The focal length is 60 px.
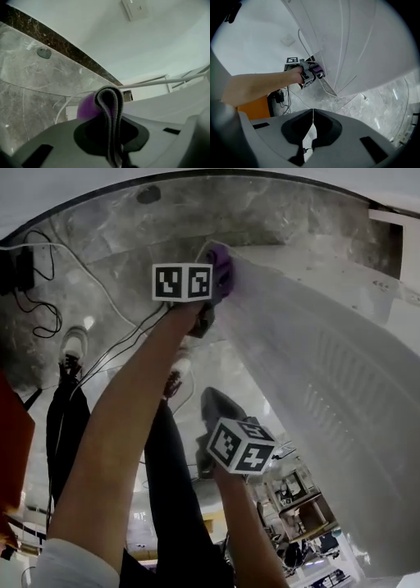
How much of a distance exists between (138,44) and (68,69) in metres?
0.379

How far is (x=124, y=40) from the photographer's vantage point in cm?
20.6

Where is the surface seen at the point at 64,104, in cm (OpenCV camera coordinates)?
(-17.5, 8.8, 22.0)

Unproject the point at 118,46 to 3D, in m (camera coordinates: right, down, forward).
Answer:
(0.060, -0.179, 0.239)

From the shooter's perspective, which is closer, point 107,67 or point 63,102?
point 63,102

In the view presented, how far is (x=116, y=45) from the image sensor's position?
0.777 ft

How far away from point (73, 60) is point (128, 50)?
1.016 ft

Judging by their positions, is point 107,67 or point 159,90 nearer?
point 107,67

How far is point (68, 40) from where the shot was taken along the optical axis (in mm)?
189

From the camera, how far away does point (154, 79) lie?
66.2 cm

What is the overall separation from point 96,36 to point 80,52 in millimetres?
113

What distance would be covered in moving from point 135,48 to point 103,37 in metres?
0.165

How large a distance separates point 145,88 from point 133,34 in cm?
75.9

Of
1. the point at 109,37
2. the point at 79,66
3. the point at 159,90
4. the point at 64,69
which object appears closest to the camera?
the point at 109,37

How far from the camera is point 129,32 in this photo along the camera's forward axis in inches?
6.77

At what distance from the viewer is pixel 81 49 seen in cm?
24.7

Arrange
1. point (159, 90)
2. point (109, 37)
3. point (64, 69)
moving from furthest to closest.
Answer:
point (159, 90), point (64, 69), point (109, 37)

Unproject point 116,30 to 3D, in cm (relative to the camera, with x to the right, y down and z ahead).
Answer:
(3.8, -20.1, 16.9)

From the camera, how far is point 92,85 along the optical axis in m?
0.408

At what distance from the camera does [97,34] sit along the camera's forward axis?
0.608ft

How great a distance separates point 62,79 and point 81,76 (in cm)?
12.0

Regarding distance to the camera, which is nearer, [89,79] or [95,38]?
[95,38]

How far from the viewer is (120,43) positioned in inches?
8.90
